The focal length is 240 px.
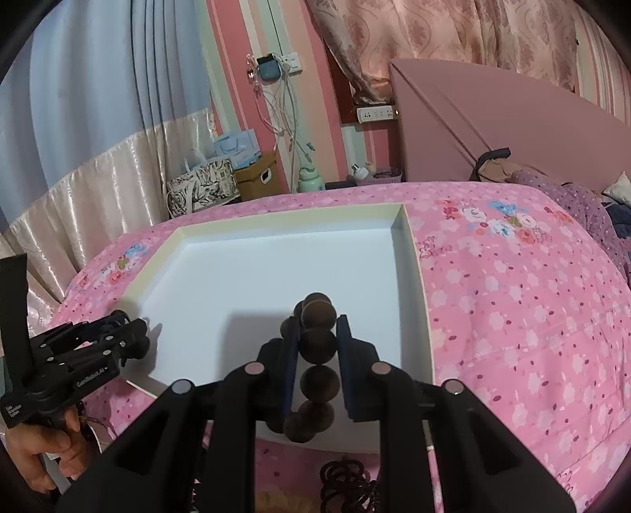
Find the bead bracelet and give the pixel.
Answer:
(317, 345)

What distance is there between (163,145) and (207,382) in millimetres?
777

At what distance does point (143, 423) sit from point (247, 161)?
94.6 cm

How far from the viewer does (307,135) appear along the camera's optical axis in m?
0.944

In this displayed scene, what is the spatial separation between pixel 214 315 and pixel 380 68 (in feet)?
3.322

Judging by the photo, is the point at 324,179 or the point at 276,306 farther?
the point at 324,179

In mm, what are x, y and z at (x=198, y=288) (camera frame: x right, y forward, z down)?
(-142, 268, 35)

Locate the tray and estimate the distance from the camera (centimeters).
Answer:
(256, 276), 26.2 centimeters

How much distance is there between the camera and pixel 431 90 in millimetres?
663

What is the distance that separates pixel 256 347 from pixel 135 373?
144 millimetres

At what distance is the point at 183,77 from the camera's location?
0.697m

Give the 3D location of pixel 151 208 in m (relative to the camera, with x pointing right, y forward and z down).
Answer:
(-0.473, 0.576, -0.144)

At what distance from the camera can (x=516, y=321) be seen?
0.143 m

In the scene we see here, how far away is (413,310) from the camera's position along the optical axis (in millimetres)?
178

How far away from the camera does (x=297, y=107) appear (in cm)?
86.9

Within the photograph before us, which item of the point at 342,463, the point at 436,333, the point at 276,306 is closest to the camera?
the point at 342,463

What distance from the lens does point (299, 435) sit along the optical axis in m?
0.090

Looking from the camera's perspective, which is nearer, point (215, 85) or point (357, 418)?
point (357, 418)

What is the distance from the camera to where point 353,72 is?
71.5 cm
